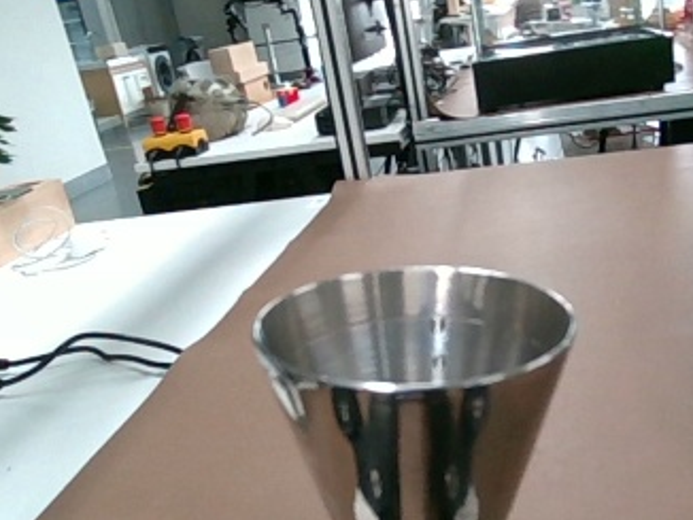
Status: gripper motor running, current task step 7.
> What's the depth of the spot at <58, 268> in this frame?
1.32 m.
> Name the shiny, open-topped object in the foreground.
A metal cup
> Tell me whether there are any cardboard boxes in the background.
Yes, there are cardboard boxes in the background.
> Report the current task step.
The current task step is 7.
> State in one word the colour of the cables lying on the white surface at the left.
Black
